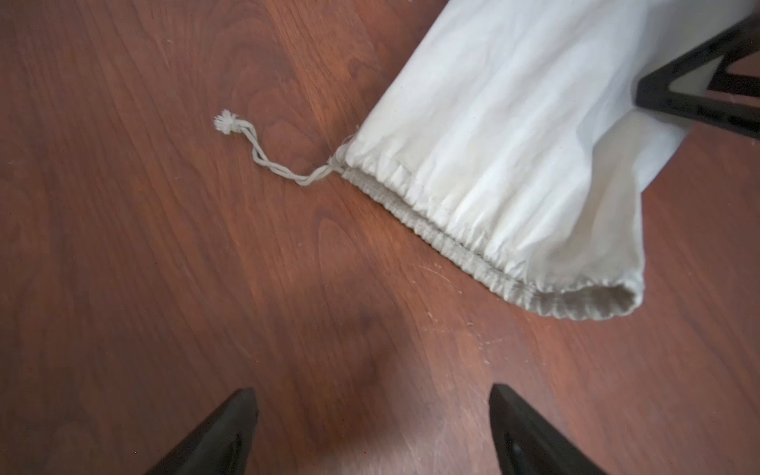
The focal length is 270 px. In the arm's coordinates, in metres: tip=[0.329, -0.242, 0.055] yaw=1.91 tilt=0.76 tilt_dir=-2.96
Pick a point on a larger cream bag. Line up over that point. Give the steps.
Larger cream bag: at (505, 147)
Spot straight below the gripper: (362, 376)
Offset right in the picture ~ 0.072 m
Offset up in the picture ~ 0.107 m
Picture right, in the arm's axes = (cos(yaw), sin(yaw)) = (cos(1.91), sin(1.91)) = (-0.333, 0.943)
Picture up, in the arm's axes = (-sin(yaw), cos(yaw)) = (-0.943, -0.333)
Move = offset right * picture right + offset up * picture up = 0.072 * (-0.333, 0.943) + 0.107 * (-0.943, -0.333) = (-0.125, 0.032) m
Goal = tip + move = (0.329, -0.242) + (-0.125, 0.032) = (0.204, -0.210) m
Length of the move = sqrt((-0.125)**2 + 0.032**2) = 0.129 m
Already lined up (within 0.02 m)? 0.129 >= 0.02, so no
